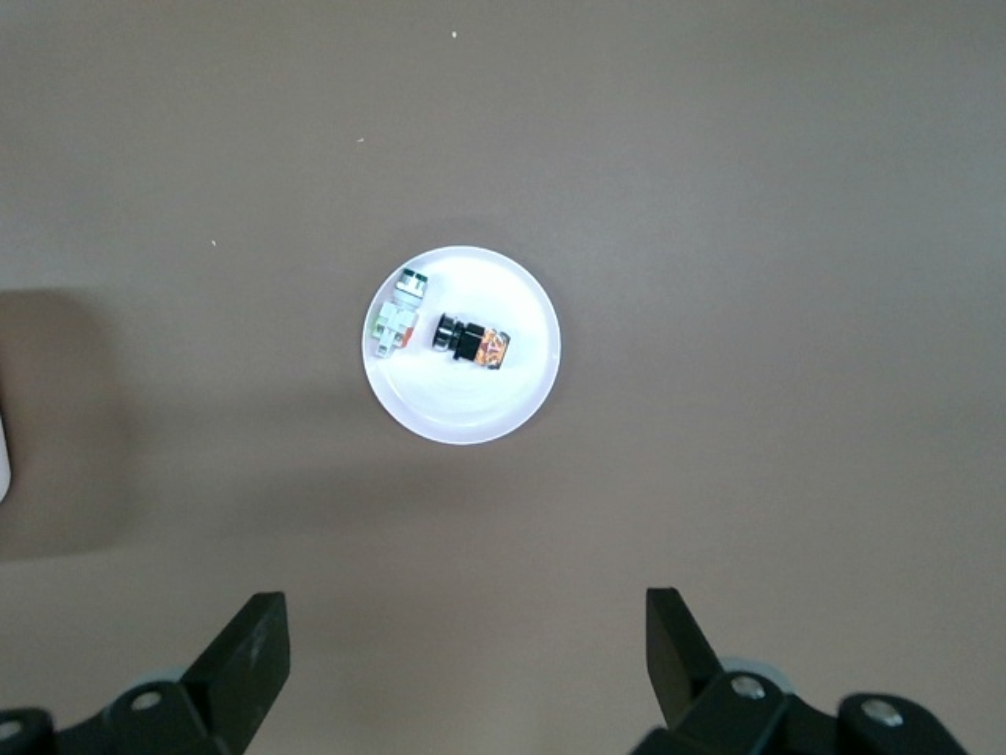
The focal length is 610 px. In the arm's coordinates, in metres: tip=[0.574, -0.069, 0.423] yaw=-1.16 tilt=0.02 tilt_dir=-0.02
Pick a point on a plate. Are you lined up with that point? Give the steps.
Plate: at (448, 400)
Spot straight below the gripper: (487, 399)
Offset right in the picture ≈ -0.036 m
Offset up in the picture ≈ -0.001 m
Picture right, in the arm's axes = (cos(yaw), sin(yaw)) = (cos(-1.16), sin(-1.16)) = (0.399, -0.917)
Picture up, in the arm's axes = (-sin(yaw), cos(yaw)) = (0.917, 0.399)
Move = offset right * picture right + offset up * picture up = -0.036 * (0.399, -0.917) + (-0.001) * (0.917, 0.399) = (-0.015, 0.033) m
New position = tip + move = (0.574, -0.069) + (-0.015, 0.033) = (0.559, -0.036) m
Length of the move = sqrt((-0.015)^2 + 0.033^2) = 0.036 m
Lined up (within 0.02 m)? 0.036 >= 0.02, so no
